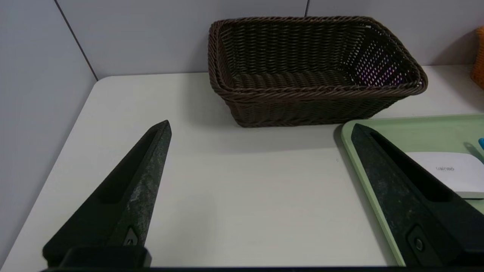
Compare the depth of the pale green tray at 449,133 and the dark brown basket at 310,70; which is closer to the camera?
Answer:
The pale green tray.
What is the true length of the dark brown basket at 310,70, not its size in pixels?
Answer:
11.5 inches.
